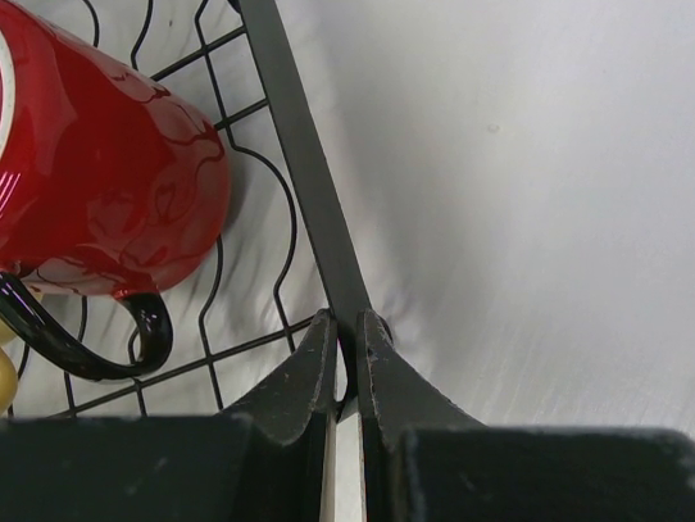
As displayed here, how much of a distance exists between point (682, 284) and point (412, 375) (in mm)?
128

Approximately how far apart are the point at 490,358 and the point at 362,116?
113 mm

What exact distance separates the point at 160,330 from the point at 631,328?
164mm

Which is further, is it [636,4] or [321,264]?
[636,4]

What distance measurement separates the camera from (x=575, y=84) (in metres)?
0.19

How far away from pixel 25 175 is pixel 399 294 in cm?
13.1

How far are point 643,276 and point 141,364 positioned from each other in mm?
175

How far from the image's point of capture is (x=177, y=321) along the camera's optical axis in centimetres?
23.0

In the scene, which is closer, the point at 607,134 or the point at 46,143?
the point at 46,143

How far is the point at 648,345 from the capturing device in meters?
0.17

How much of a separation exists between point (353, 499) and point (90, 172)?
10.5 centimetres

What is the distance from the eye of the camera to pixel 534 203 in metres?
0.19

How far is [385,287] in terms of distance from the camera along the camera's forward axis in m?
0.20

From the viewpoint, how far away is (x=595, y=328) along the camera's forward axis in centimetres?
17.7

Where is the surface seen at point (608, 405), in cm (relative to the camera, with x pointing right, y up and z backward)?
(9.2, -5.1, -17.4)

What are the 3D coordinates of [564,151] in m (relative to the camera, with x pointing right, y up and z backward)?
(0.082, 0.041, -0.186)

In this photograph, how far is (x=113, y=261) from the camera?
0.15m

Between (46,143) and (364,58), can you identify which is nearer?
(46,143)

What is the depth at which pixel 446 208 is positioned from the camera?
199mm

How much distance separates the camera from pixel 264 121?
227 mm

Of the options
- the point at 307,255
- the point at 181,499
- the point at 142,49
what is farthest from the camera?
the point at 142,49

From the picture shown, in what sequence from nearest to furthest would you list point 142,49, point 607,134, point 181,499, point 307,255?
point 181,499 < point 607,134 < point 307,255 < point 142,49

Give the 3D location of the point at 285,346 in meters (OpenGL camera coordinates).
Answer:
(-0.026, -0.036, -0.213)
